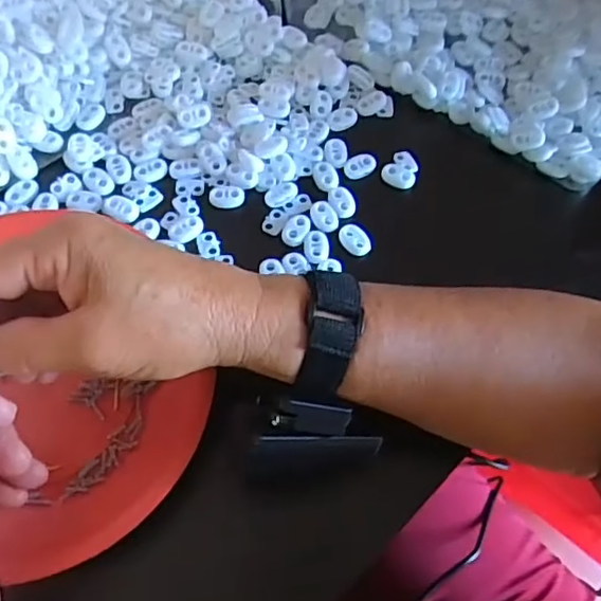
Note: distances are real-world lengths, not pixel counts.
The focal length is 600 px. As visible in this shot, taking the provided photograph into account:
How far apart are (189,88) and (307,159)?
0.322 feet

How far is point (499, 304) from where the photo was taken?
0.932 ft

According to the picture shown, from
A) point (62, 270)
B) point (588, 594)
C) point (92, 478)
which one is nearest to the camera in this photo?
point (62, 270)

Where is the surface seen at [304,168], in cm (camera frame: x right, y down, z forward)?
(0.2, -8.8, 40.0)

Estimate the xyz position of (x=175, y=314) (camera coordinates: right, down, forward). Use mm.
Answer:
(-51, 6, 243)

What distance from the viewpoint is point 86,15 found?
1.340ft

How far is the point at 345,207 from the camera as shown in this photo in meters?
0.387

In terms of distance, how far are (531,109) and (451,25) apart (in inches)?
3.75

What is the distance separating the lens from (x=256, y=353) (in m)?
0.260

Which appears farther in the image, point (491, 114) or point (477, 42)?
point (477, 42)

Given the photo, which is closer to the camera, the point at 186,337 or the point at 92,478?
the point at 186,337

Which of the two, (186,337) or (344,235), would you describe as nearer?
(186,337)

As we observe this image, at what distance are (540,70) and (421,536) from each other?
1.101ft

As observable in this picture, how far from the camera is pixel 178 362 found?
248 millimetres

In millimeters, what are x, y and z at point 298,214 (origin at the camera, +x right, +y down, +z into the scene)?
(-1, -56, 386)

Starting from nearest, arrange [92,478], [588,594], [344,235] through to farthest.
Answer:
[92,478], [344,235], [588,594]

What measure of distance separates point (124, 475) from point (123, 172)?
0.640 feet

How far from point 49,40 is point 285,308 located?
0.897ft

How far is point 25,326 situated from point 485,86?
34.7cm

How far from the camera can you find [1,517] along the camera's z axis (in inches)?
11.54

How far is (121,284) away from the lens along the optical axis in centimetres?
23.7

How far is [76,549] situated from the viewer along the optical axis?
0.276 metres

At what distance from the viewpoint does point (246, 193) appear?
39.1 cm
